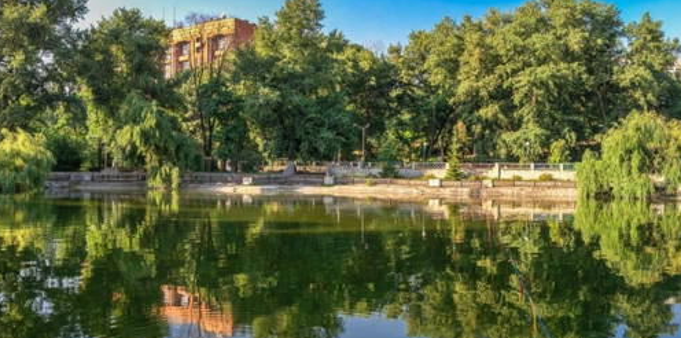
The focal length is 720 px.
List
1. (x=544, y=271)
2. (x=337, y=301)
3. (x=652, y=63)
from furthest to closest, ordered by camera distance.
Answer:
(x=652, y=63)
(x=544, y=271)
(x=337, y=301)

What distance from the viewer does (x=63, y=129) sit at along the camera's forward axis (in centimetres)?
7375

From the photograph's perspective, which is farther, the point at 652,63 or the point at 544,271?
the point at 652,63

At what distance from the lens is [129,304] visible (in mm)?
14990

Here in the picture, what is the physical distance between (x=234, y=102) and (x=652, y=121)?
1405 inches

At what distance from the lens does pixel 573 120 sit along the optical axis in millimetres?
63753

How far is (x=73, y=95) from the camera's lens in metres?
65.0

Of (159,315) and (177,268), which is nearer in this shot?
(159,315)

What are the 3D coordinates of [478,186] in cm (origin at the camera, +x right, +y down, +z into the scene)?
(1022, 127, 5294)

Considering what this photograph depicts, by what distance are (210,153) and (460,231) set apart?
44.5 meters

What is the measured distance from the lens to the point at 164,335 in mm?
12618

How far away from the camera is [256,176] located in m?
60.0

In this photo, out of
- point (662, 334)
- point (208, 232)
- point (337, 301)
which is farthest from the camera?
point (208, 232)

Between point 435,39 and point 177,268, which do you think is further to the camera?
point 435,39

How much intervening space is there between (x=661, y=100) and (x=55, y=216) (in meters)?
57.3

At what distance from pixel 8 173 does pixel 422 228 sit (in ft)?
104

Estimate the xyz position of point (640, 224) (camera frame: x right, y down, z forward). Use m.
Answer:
(13.37, 2.48, 31.81)

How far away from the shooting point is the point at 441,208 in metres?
41.6

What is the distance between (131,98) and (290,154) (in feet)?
48.7

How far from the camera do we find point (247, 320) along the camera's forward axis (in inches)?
537

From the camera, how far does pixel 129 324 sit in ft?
43.6

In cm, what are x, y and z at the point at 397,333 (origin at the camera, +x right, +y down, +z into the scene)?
(104, 300, 1301)

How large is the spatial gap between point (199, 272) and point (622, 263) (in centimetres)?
1213
